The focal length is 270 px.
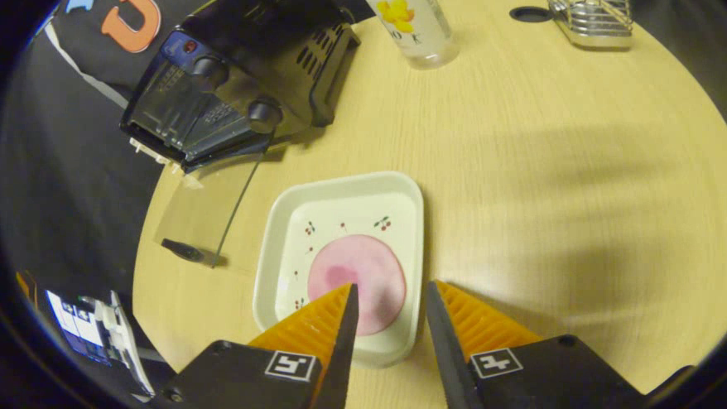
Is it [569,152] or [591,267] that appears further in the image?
[569,152]

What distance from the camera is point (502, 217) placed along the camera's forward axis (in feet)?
0.477

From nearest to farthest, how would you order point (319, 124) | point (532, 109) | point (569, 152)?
point (569, 152) → point (532, 109) → point (319, 124)

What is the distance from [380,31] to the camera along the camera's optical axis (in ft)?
1.103

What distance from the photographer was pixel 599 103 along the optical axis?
0.125 metres

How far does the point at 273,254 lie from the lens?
0.716 ft

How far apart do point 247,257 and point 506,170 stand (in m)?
0.254

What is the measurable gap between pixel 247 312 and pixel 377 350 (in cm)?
14.4

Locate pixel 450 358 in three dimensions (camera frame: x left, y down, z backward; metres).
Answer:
(-0.031, 0.067, -0.080)

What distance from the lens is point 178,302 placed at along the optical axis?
1.080 ft

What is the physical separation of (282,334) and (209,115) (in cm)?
45.5

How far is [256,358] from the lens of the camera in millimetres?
69

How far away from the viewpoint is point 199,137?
38.3 cm

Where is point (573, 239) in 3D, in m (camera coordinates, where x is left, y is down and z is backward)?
(-0.118, 0.026, -0.115)

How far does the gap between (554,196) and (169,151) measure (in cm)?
53.8

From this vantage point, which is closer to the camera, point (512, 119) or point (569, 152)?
point (569, 152)

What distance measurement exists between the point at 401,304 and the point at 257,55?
0.824ft

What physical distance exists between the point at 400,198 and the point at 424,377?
0.142m

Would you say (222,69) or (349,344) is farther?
(222,69)

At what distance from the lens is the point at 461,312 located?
0.349 ft

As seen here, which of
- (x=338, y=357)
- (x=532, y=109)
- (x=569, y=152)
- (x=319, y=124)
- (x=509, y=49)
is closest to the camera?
(x=338, y=357)

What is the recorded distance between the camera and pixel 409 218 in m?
0.178

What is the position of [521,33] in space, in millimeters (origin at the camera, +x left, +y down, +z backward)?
(-167, -206, -189)
